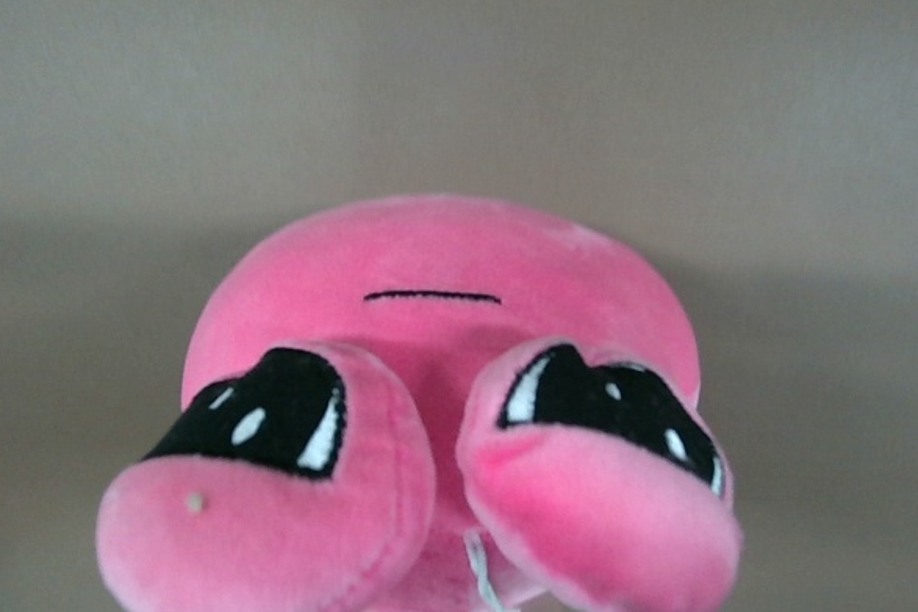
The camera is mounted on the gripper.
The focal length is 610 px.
Operator: Tell the distance of the fingers tips to the toy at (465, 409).
a: 0.070 metres
b: 0.045 metres
Robot: b
